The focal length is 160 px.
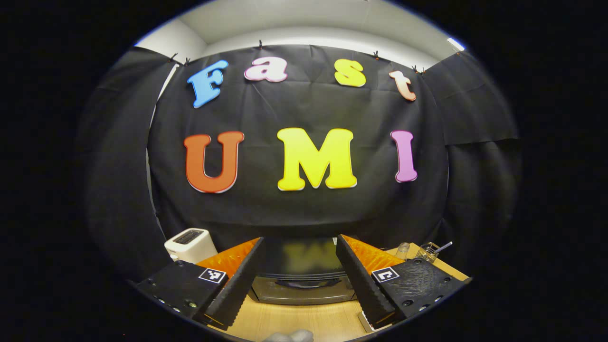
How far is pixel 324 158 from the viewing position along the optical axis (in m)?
0.613

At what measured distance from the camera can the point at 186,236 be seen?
0.383 meters

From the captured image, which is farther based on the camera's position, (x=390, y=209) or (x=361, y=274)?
(x=390, y=209)

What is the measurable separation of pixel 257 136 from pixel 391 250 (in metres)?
0.871

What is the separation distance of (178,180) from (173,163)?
0.093 m

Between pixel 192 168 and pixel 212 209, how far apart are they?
0.732ft

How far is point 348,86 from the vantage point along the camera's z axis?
2.033 feet

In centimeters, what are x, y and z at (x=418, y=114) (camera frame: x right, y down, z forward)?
(65.4, -37.8, 60.4)

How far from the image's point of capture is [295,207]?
1.949 feet

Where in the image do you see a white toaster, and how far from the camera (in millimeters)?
[190, 243], 345 millimeters

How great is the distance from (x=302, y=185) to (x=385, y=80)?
0.784 meters

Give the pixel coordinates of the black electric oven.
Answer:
[299, 285]

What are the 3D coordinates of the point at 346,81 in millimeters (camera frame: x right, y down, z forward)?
(226, -532, 618)

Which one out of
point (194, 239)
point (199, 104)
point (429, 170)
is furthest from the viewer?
point (429, 170)

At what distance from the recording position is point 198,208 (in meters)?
0.538

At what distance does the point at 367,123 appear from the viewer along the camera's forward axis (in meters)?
0.616

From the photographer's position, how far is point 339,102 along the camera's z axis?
0.623 meters

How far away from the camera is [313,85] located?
61.5cm

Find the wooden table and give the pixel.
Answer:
(294, 320)
